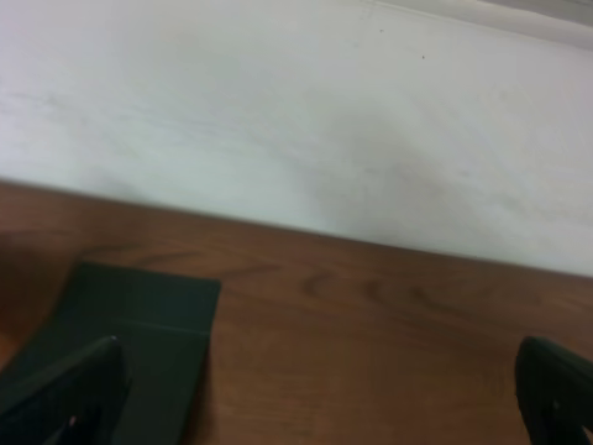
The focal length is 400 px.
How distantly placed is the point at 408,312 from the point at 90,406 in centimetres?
54.6

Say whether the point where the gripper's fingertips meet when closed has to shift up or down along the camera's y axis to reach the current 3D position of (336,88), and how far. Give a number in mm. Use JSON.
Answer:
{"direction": "up", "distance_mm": 192}

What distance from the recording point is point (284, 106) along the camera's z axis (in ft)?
1.63

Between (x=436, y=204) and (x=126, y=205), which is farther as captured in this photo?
(x=126, y=205)

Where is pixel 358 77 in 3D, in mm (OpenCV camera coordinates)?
(72, -167, 457)

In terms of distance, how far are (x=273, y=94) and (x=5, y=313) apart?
430 millimetres

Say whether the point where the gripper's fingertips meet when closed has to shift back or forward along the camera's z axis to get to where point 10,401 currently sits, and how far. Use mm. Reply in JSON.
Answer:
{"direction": "back", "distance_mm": 28}

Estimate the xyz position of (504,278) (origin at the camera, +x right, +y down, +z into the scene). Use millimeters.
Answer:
(340, 92, 635)

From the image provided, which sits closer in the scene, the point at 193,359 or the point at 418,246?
the point at 193,359

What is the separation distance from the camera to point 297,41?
0.44 m

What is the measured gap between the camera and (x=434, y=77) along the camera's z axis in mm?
445

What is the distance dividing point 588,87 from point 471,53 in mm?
143

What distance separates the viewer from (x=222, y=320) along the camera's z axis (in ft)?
1.77

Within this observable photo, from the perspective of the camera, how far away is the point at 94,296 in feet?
1.77

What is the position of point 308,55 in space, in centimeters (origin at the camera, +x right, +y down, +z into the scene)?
(1.4, -18.7, 44.6)

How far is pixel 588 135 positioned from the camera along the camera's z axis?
47.2 cm

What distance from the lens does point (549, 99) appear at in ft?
1.47

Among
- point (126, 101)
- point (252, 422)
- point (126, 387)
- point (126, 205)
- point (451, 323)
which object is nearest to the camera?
point (126, 387)

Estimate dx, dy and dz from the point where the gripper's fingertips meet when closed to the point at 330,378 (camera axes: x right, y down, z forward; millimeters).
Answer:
(40, 166, 418)

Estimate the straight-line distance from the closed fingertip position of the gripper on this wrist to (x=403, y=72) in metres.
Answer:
0.42

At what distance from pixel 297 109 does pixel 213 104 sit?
0.349 feet

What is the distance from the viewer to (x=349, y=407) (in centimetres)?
49.6

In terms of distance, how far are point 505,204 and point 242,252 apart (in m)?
0.39

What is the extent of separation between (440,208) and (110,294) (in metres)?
0.48

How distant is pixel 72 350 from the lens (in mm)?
479

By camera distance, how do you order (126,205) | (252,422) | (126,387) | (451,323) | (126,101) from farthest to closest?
1. (126,205)
2. (451,323)
3. (126,101)
4. (252,422)
5. (126,387)
